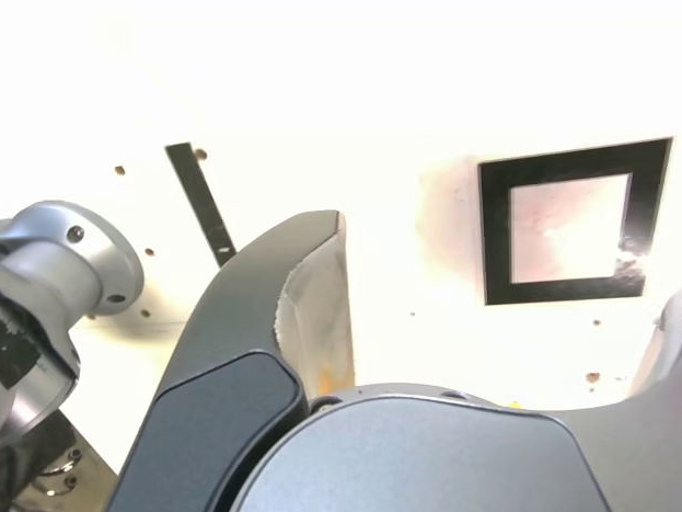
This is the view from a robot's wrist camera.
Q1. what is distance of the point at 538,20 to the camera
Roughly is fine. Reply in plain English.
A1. From where the picture was taken, the point at 538,20 is about 20 cm away.

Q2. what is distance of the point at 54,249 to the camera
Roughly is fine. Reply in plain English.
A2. From where the picture was taken, the point at 54,249 is about 31 cm away.

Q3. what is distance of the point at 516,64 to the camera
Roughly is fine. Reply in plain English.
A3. From where the picture was taken, the point at 516,64 is about 21 cm away.

